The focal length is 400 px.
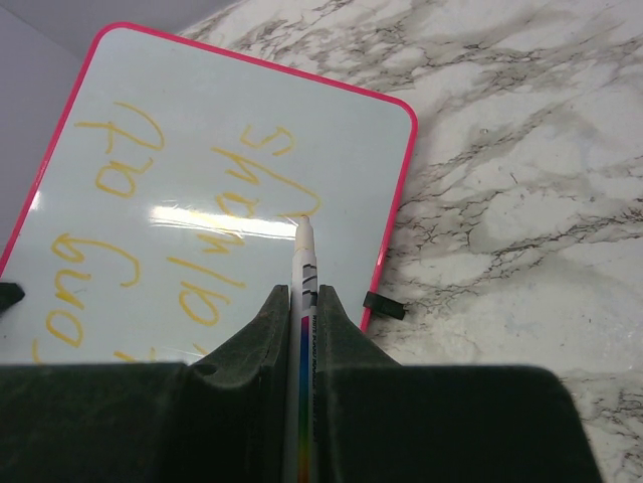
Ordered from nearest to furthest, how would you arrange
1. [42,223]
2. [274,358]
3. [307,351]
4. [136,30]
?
[274,358] < [307,351] < [42,223] < [136,30]

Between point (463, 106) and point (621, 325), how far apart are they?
0.707 feet

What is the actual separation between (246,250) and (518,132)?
245mm

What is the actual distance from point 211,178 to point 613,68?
0.334 metres

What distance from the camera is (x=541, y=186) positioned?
0.303 m

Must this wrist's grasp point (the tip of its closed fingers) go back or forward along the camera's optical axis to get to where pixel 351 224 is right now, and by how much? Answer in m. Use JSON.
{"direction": "forward", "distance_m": 0.181}

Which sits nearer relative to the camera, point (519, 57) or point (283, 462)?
point (283, 462)

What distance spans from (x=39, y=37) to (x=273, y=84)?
0.630 meters

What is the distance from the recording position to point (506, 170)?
320 mm

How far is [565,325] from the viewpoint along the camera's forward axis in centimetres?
26.9

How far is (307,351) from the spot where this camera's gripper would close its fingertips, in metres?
0.036

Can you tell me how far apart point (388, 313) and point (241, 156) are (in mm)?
186

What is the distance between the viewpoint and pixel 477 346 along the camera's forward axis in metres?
0.294

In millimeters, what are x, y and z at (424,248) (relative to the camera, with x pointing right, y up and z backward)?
(86, -4, -337)

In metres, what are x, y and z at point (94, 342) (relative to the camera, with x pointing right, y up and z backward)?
(-0.179, -0.077, -0.306)

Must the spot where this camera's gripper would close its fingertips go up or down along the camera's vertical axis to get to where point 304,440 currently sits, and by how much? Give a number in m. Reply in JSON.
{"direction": "down", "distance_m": 0.028}

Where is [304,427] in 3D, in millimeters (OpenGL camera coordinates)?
(-5, -46, -98)

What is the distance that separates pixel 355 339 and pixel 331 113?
0.982ft

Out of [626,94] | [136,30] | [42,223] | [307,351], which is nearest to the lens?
[307,351]

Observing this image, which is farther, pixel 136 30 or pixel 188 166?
pixel 136 30

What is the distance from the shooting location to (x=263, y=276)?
32.2 centimetres

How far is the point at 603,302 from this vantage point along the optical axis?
0.859ft

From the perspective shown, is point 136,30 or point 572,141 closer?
point 572,141

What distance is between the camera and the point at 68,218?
1.093ft

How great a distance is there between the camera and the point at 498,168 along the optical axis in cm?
32.4

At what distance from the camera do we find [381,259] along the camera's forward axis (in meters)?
0.321

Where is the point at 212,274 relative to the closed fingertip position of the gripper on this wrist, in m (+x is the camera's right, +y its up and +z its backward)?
(-0.086, -0.005, -0.174)
